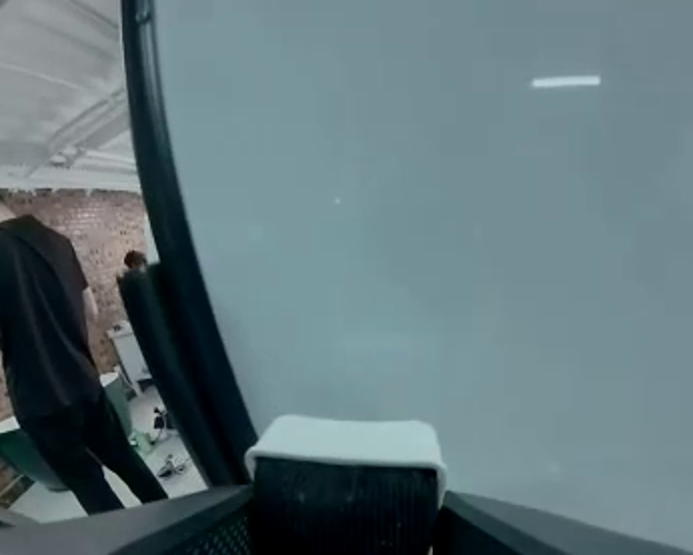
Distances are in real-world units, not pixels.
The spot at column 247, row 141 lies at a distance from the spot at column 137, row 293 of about 3 in.
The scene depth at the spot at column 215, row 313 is 5 in.
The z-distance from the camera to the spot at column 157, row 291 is 5 in.
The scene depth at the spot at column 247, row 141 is 4 in.
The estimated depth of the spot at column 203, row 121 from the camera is 4 in.
